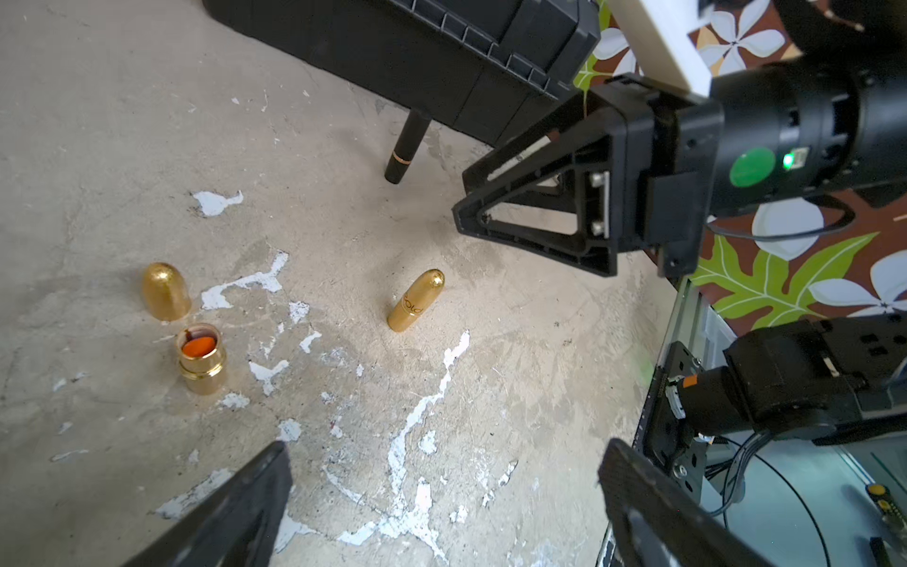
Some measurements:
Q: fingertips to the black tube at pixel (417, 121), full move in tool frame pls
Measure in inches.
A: Left by 1.2 inches; up by 3.0 inches; forward by 9.9 inches.
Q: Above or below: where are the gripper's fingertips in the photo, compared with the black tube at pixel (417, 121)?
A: Below.
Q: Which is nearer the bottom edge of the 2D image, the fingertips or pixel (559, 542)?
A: Pixel (559, 542).
